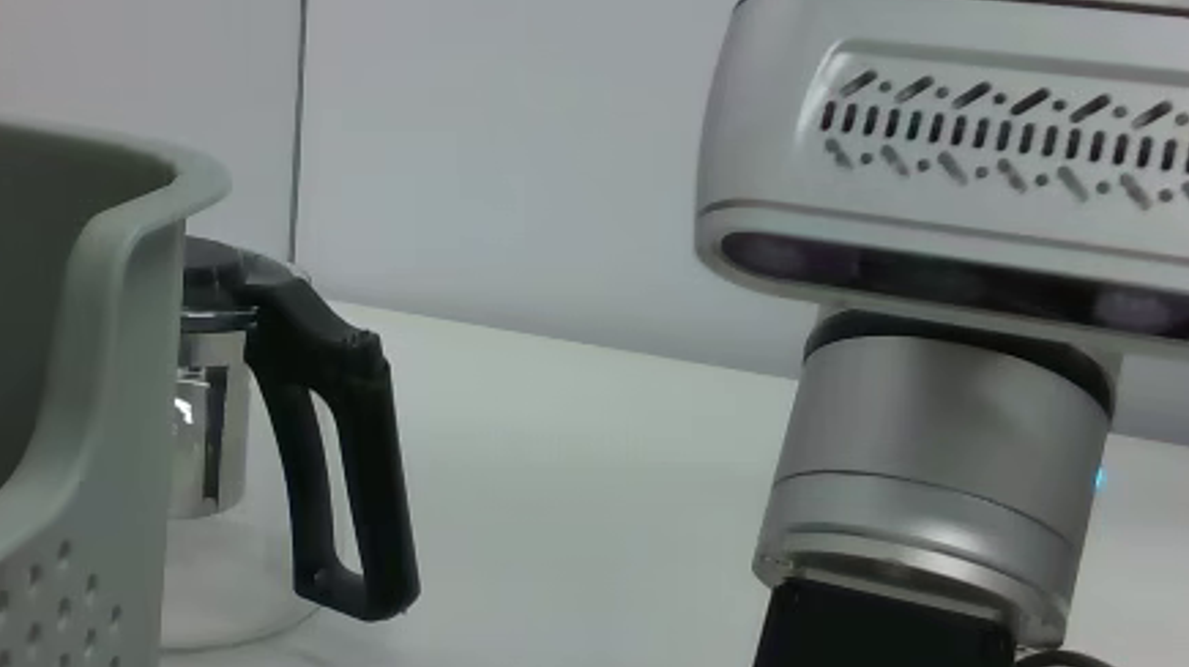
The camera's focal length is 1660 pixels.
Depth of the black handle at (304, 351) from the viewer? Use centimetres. About 49.7 centimetres.
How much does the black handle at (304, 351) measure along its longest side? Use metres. About 0.107 metres.
